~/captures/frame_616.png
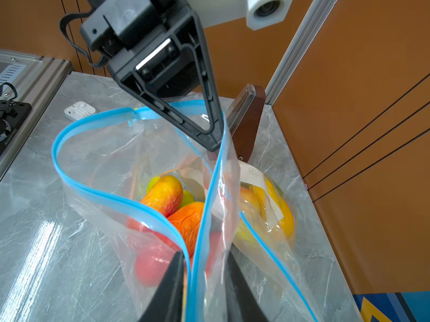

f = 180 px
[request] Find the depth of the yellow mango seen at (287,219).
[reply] 35.0 centimetres
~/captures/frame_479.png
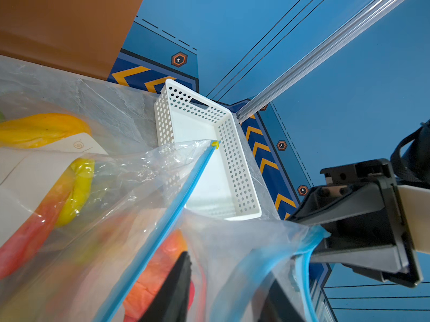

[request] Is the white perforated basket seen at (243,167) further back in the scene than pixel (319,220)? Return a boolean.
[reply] true
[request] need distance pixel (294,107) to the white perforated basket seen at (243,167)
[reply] 38.0 centimetres
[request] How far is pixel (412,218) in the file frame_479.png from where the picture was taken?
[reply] 13.7 centimetres
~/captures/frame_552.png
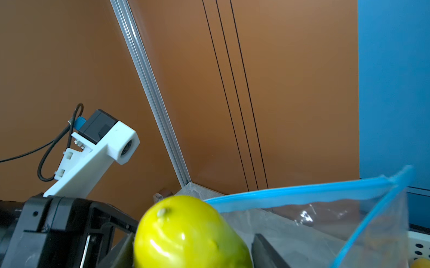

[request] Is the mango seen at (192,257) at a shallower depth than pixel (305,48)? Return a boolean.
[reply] true
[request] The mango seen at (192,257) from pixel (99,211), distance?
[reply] 11.1 centimetres
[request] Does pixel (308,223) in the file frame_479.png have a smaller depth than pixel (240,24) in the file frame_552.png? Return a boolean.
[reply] true
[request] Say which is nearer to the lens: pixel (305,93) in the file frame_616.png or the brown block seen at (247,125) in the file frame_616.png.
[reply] the brown block seen at (247,125) in the file frame_616.png
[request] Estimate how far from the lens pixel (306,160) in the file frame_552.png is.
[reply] 45.8 centimetres
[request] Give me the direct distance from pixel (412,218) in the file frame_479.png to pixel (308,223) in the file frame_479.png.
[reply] 8.2 centimetres
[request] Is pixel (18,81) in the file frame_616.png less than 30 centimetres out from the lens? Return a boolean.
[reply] false
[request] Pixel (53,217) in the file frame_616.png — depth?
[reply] 31.9 centimetres
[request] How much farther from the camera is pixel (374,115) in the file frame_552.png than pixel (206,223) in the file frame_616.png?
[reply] 25.9 centimetres
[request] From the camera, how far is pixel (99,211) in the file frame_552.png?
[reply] 14.0 centimetres
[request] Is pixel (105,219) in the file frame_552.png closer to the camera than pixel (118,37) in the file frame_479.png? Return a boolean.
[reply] true
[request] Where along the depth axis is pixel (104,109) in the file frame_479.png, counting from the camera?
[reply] 39.7 centimetres
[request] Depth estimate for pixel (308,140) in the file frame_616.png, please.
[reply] 57.4 centimetres
